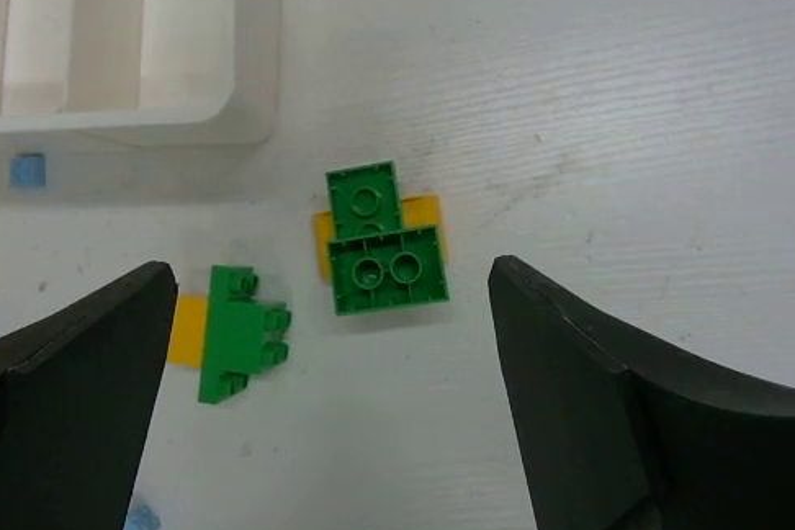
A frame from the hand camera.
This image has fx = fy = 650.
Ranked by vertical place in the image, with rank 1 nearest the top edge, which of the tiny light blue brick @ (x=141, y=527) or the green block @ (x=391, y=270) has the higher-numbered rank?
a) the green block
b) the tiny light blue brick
b
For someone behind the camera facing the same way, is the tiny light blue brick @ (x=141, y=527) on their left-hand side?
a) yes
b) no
a
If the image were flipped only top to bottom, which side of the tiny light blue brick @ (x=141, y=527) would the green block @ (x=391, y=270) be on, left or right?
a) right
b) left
a
